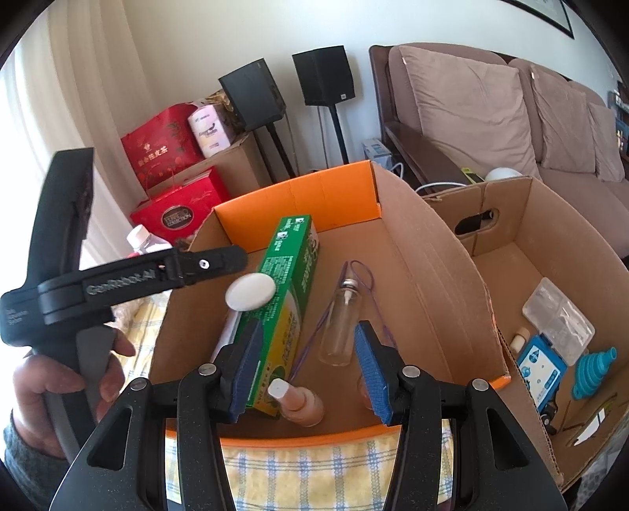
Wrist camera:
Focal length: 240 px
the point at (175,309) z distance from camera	212 mm.
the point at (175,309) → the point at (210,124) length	650 mm.
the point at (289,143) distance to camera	920 mm.
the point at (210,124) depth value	624 mm.
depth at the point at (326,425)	177 mm.
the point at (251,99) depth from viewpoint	626 mm.
